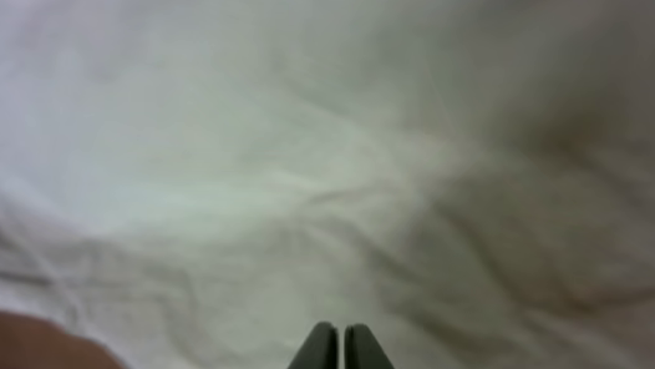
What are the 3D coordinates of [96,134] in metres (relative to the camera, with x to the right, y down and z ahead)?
(-0.127, -0.028, 0.226)

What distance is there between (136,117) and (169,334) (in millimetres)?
133

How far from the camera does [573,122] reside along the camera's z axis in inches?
5.14

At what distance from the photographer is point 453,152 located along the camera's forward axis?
150 millimetres

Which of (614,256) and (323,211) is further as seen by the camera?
(323,211)

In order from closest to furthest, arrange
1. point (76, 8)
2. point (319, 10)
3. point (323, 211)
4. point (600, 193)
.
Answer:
point (600, 193) → point (319, 10) → point (323, 211) → point (76, 8)

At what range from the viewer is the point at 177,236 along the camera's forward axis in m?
0.221

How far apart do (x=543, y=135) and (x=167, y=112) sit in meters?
0.167

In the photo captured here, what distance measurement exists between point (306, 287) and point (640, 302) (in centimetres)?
13.5

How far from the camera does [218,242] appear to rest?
0.211m

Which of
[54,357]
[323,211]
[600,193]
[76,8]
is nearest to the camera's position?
[600,193]

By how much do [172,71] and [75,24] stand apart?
0.214 ft

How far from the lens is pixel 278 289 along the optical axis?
0.670ft

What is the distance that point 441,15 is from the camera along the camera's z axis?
0.455 ft

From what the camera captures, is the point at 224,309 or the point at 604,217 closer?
the point at 604,217

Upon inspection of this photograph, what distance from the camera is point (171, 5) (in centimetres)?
18.4

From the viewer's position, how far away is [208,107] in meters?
0.190

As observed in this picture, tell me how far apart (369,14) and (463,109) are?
0.049 metres

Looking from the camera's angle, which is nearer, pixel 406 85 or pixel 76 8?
pixel 406 85

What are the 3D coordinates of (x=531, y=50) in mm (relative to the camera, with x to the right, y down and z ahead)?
(66, -44, 130)

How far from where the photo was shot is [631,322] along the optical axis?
13.9 cm

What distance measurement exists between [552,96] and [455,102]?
0.031 m

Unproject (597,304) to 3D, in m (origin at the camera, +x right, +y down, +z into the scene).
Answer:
(0.099, 0.044, 0.143)
